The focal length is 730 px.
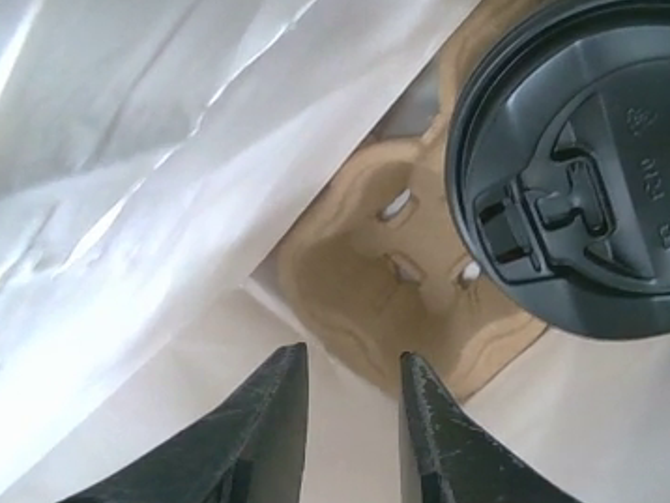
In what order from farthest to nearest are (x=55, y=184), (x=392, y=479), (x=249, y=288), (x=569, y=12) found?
(x=249, y=288), (x=392, y=479), (x=569, y=12), (x=55, y=184)

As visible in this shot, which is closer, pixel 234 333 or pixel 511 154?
pixel 511 154

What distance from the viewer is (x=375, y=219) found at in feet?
1.108

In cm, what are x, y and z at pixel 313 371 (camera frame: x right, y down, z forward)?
(-0.8, 5.0, 30.7)

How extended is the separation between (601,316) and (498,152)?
0.047m

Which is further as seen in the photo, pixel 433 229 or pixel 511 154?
pixel 433 229

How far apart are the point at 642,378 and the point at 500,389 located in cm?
9.5

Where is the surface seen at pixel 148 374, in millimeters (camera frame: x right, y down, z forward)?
(-64, 43, 259)

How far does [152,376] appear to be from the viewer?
0.851ft

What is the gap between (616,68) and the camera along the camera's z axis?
14.7 centimetres

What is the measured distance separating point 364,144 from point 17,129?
0.715 ft

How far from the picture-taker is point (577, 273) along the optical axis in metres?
0.168

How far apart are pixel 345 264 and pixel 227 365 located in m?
0.074

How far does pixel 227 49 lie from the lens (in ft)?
0.311

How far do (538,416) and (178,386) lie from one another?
0.411ft

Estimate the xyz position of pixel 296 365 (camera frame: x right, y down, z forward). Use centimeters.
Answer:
(-0.7, 2.1, 13.4)

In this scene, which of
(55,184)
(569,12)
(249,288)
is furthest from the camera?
(249,288)

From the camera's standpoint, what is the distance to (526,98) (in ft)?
0.503

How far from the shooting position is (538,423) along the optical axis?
235 millimetres

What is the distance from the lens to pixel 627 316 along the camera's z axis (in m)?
0.169

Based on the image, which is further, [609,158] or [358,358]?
[358,358]

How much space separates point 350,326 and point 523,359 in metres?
0.076

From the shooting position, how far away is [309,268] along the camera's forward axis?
1.058 ft
